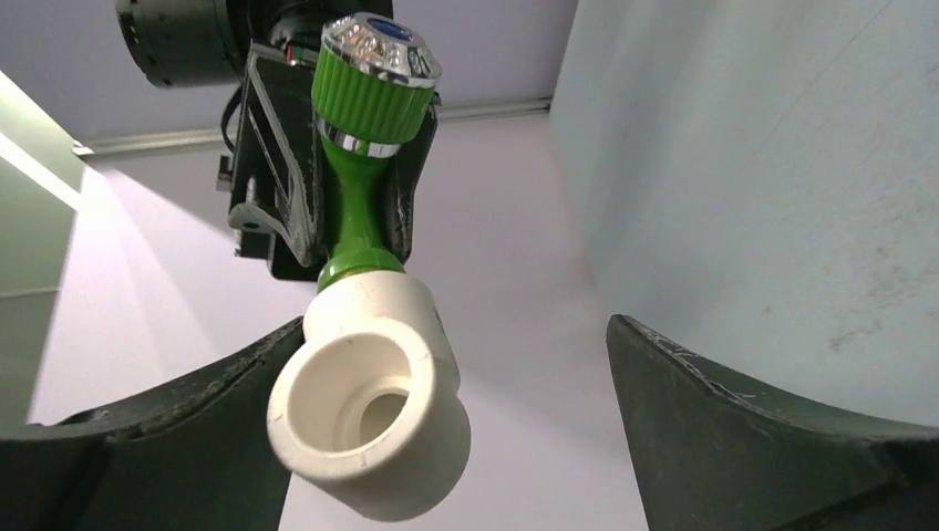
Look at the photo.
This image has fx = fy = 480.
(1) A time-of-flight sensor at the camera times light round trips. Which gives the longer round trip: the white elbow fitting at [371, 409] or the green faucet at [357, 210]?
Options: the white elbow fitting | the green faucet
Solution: the green faucet
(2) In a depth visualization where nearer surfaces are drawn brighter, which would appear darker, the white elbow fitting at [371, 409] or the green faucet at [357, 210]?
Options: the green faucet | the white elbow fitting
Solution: the green faucet
